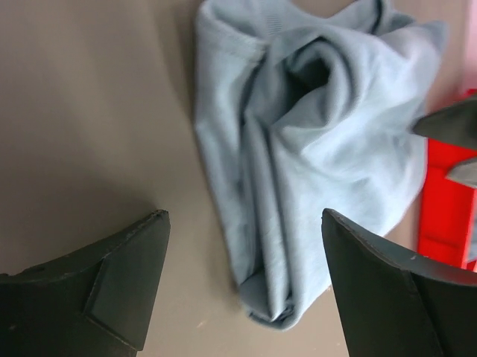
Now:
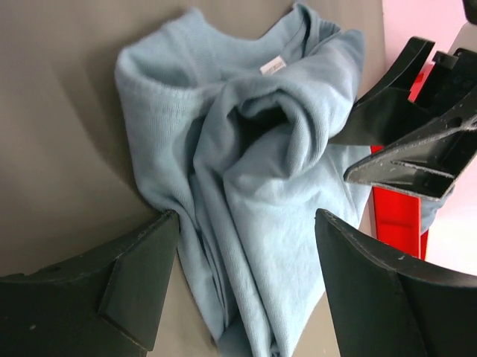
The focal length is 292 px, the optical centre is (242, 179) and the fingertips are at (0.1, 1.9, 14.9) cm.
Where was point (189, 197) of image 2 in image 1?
[237, 143]
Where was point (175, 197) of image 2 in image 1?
[225, 141]
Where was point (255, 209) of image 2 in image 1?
[298, 168]
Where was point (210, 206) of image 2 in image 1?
[253, 155]
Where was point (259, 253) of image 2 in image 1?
[294, 207]
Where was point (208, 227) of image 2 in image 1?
[248, 175]
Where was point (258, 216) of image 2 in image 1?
[300, 175]
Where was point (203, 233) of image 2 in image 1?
[243, 179]
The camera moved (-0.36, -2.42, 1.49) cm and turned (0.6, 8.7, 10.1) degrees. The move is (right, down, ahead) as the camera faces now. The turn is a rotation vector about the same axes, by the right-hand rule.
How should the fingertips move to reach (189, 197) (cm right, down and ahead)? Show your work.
In image 1: (237, 143)
Lens distortion: small
Corrected for the turn = (237, 143) rotated by (-0.6, -8.7, -10.1) degrees = (186, 151)
Disparity in y = 151 - 197 = -46 px
Pixels from centre = 151 - 179 = -28 px
Depth = (focal length * move down - pixels from centre * move ahead) / disparity = (292 * (-2.42) - (-28) * 1.49) / (-46) = (-706.64 - (-41.72)) / (-46) = -664.92 / (-46) = 14.5 cm
Right of the camera = (x - centre x) * depth / focal length = (189 - 242) * 14.5 / 292 = -2.6 cm
Down from the camera = (y - centre y) * depth / focal length = (197 - 179) * 14.5 / 292 = 0.9 cm
From the fingertips = (right, down, depth) - fingertips = (-2.6, 0.9, 14.5) - (0.1, 1.9, 14.9) = (-2.7, -1.0, -0.4) cm
Between the fingers? maybe
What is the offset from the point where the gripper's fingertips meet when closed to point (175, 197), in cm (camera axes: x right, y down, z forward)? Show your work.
In image 1: (225, 141)
Lens distortion: small
Corrected for the turn = (225, 141) rotated by (-0.6, -8.7, -10.1) degrees = (174, 151)
Disparity in y = 151 - 197 = -46 px
Pixels from centre = 151 - 179 = -28 px
Depth = (focal length * move down - pixels from centre * move ahead) / disparity = (292 * (-2.42) - (-28) * 1.49) / (-46) = (-706.64 - (-41.72)) / (-46) = -664.92 / (-46) = 14.5 cm
Right of the camera = (x - centre x) * depth / focal length = (175 - 242) * 14.5 / 292 = -3.3 cm
Down from the camera = (y - centre y) * depth / focal length = (197 - 179) * 14.5 / 292 = 0.9 cm
From the fingertips = (right, down, depth) - fingertips = (-3.3, 0.9, 14.5) - (0.1, 1.9, 14.9) = (-3.4, -1.0, -0.4) cm
Between the fingers? maybe
